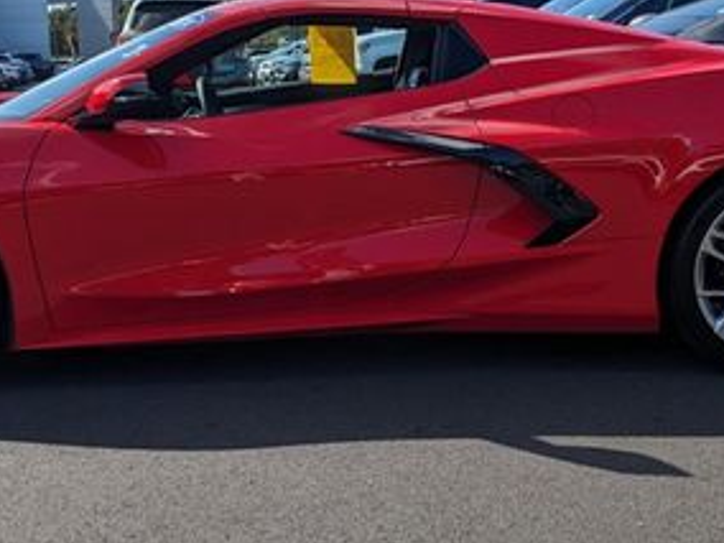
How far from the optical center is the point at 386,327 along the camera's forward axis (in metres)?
4.40

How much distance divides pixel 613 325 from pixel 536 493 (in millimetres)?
1242

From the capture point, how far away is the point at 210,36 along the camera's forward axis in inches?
173

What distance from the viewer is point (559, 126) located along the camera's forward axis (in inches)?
172

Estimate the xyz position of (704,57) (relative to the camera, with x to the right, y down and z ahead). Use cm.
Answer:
(128, -80, 462)

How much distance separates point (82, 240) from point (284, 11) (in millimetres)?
1109

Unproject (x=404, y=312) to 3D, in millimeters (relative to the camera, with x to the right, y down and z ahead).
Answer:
(147, 141, 4368)

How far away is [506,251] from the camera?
4335 millimetres

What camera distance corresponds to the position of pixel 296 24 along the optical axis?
4.49m

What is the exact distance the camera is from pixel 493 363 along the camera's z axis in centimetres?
467

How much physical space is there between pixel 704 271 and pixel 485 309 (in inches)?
32.0

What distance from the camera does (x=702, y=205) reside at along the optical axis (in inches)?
175

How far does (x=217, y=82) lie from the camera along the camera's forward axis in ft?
14.4

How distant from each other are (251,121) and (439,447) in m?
1.33

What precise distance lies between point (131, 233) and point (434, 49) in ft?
4.19

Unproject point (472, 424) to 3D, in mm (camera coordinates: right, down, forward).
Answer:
(351, 483, 3964)

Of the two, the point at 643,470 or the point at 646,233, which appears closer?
the point at 643,470

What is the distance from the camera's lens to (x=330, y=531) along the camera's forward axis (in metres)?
3.17

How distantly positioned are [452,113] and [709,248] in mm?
1045

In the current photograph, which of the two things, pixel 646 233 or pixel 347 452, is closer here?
pixel 347 452

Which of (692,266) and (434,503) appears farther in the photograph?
(692,266)
